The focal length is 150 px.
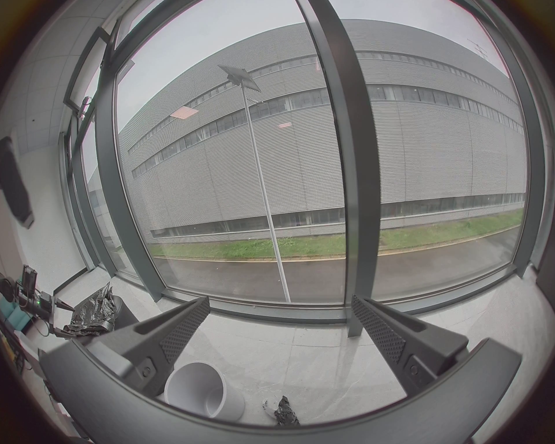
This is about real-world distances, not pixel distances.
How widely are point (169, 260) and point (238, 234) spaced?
2.219 feet

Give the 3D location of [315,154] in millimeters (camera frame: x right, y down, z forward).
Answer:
(134, -235, 499)

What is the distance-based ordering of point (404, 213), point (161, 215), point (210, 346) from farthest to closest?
1. point (161, 215)
2. point (210, 346)
3. point (404, 213)

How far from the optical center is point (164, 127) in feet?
1.882

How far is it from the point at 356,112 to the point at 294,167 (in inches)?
10.95

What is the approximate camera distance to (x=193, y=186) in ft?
2.152

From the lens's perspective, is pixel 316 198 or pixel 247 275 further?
pixel 247 275

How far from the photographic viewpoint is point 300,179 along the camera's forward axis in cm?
54.0

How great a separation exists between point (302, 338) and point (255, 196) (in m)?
0.706

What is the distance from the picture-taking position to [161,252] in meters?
0.928

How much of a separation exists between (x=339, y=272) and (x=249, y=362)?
0.599 metres

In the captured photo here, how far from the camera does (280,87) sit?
0.430 meters

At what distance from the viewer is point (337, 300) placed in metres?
0.699

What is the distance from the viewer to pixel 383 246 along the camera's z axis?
0.556 metres

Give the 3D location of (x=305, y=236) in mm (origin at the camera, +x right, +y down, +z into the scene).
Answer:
(115, 58, 610)

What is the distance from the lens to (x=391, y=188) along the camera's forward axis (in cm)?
47.1

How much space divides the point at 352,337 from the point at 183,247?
41.03 inches

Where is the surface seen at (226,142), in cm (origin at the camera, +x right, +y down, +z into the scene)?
(-20.2, -31.6, 54.8)

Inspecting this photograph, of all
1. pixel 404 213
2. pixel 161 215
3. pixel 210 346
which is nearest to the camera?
pixel 404 213

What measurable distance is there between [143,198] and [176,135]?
51.6 cm

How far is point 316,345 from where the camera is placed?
57.8 cm

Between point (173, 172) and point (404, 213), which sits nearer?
point (404, 213)

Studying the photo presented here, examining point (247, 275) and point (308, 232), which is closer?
point (308, 232)
